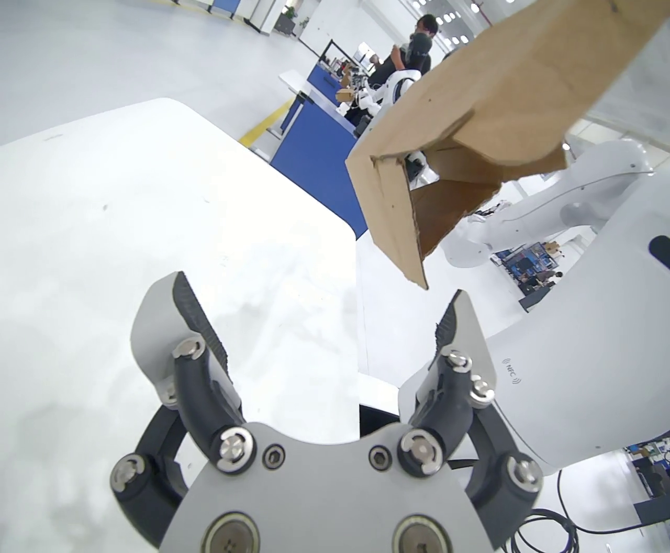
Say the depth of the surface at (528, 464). 2.6 inches
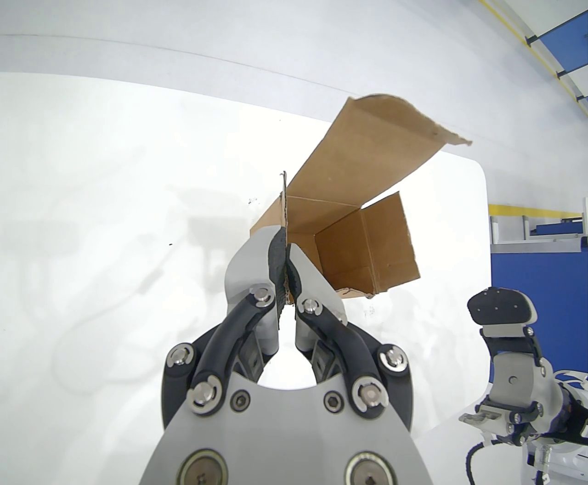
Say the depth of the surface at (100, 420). 8.7 inches
